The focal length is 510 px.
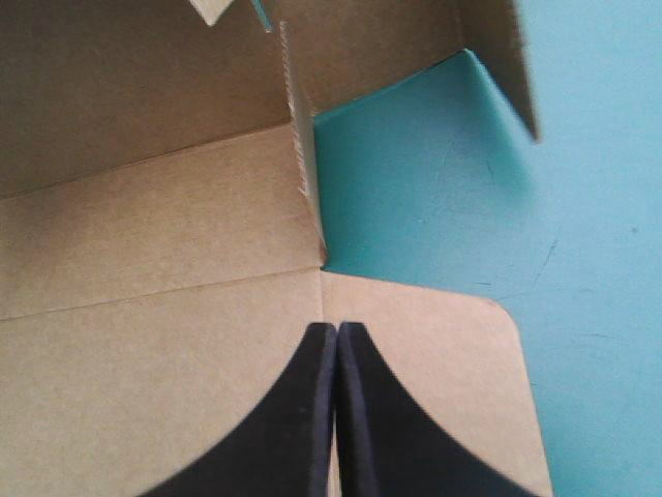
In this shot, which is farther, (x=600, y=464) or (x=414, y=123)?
(x=414, y=123)

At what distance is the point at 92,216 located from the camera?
13.99 inches

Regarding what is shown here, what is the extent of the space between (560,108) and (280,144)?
16.6 centimetres

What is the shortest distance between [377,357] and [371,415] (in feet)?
0.068

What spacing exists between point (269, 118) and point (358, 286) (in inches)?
5.06

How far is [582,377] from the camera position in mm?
234

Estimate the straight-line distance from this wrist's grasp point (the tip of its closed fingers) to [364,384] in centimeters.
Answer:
3.3

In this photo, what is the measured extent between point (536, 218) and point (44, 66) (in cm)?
27.0

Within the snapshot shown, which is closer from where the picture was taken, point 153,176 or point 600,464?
point 600,464

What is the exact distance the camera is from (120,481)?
276mm

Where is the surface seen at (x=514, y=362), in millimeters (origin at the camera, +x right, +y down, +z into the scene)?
(87, 65, 241)

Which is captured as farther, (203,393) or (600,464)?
(203,393)

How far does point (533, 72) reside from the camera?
29.5 centimetres

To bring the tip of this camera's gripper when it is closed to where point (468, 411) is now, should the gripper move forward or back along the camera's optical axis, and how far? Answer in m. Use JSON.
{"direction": "forward", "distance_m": 0.114}

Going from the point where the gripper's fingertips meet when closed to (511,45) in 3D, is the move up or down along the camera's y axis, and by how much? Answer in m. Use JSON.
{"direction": "up", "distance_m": 0.116}

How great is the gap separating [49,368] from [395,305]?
0.724 ft

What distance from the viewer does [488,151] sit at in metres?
0.287

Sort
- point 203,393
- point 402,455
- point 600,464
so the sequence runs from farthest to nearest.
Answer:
point 203,393 > point 600,464 > point 402,455

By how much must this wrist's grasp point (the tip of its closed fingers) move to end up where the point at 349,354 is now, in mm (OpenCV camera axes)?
(2, -7, -22)

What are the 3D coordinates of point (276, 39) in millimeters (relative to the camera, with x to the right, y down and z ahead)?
(-29, -100, 279)

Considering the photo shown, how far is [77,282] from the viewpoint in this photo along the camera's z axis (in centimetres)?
33.9

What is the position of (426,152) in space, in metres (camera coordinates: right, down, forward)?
(0.057, -0.042, 0.299)

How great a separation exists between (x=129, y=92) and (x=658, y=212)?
288mm

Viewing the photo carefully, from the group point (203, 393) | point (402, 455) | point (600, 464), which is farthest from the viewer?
point (203, 393)

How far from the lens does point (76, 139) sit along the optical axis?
33.1 cm

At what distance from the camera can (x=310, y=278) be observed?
0.952 ft

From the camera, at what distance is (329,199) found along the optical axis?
309mm
